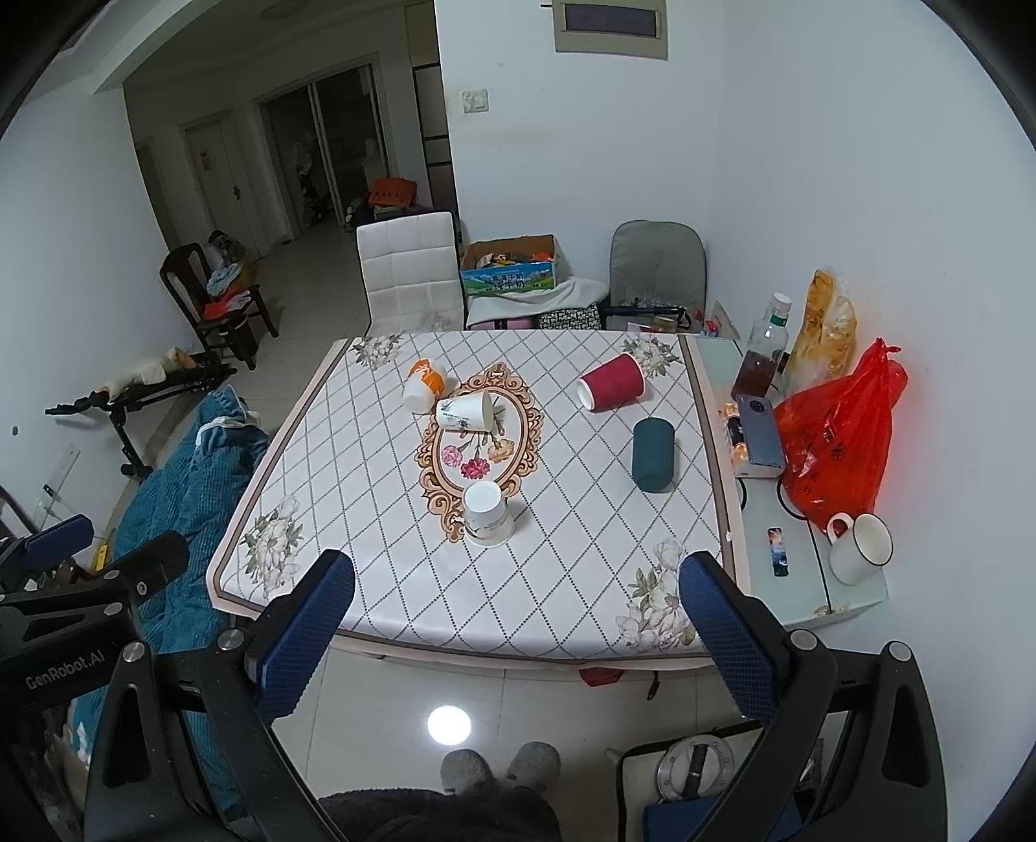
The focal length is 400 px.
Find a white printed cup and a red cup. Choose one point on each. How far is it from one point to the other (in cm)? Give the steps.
White printed cup: at (466, 410), depth ≈ 67.0 cm
Red cup: at (612, 383), depth ≈ 68.4 cm
Offset across the image ≈ 25.8 cm
Depth offset = 68.4 - 67.0 = 1.4 cm
Straight-line distance = √(offset across the image² + depth offset²) = √(25.8² + 1.4²) = 25.8 cm
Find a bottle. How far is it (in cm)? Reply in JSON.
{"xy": [764, 350], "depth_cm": 62.7}
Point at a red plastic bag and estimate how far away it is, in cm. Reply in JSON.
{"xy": [834, 434], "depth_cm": 47.2}
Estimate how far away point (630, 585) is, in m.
0.504
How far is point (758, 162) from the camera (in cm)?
75.7
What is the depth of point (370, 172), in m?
3.590
